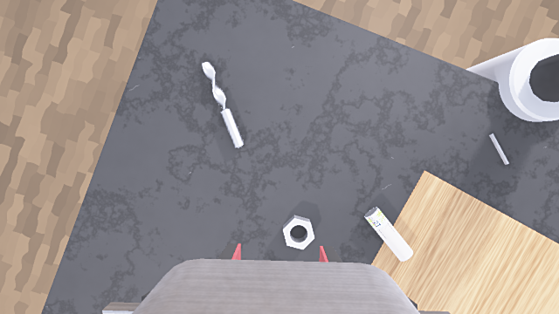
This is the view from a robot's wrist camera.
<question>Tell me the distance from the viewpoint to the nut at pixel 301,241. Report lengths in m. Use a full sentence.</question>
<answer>Seen from the camera, the nut at pixel 301,241 lies at a depth of 0.380 meters.</answer>
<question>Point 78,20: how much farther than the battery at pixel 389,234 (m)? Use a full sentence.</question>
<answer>How much farther point 78,20 is than the battery at pixel 389,234 from the camera: 0.926 meters.</answer>
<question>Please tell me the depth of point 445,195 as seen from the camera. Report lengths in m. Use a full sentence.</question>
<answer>The distance from the camera to point 445,195 is 0.389 meters.</answer>
